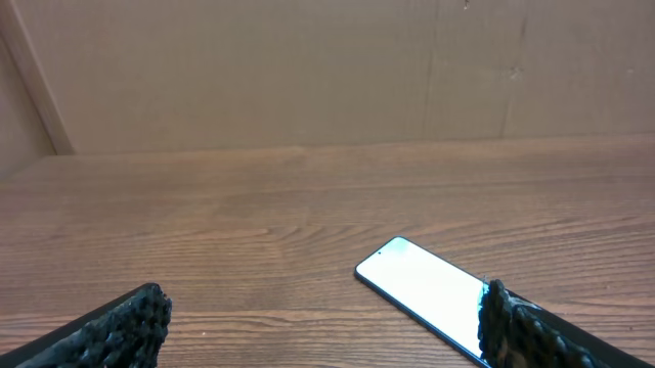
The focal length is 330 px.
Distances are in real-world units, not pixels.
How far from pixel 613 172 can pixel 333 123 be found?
1.450 ft

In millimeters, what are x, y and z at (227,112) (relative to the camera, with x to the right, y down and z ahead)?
(-182, -130, 602)

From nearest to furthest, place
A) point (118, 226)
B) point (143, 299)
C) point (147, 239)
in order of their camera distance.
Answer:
point (143, 299) → point (147, 239) → point (118, 226)

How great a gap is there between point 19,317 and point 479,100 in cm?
68.1

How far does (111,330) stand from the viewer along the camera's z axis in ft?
0.241

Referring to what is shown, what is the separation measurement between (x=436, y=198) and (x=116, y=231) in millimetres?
420

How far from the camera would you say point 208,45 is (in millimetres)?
549

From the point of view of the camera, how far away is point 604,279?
0.314 meters

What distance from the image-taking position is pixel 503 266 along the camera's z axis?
0.335 m

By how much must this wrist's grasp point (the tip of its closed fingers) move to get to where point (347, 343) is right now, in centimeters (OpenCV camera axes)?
(1.7, 9.6, 17.5)

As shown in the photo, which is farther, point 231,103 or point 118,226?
point 231,103

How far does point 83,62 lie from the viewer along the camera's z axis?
564 millimetres

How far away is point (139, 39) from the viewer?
1.790ft

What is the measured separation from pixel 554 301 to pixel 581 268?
0.206ft

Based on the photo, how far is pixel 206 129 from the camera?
617 mm

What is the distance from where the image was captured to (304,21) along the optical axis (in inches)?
20.93

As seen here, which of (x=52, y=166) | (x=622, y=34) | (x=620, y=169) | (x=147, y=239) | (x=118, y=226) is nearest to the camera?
(x=147, y=239)

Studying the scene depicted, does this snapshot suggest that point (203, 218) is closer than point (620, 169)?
Yes

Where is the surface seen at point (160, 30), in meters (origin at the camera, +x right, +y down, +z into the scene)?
(-0.275, -0.253, 0.539)

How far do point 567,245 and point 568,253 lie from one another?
1.2 centimetres

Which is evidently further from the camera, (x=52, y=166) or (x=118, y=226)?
(x=52, y=166)

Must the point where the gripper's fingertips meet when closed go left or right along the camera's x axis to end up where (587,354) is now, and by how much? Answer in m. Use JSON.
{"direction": "right", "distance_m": 0.048}

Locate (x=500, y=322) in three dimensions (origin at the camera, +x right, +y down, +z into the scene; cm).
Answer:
(4.6, 3.7, 8.8)

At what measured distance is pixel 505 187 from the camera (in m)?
0.466

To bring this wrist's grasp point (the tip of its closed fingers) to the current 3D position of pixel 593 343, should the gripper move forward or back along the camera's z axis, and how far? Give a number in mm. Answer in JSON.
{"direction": "back", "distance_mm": 33}

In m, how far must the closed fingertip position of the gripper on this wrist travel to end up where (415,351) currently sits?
0.204

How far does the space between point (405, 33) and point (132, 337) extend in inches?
22.25
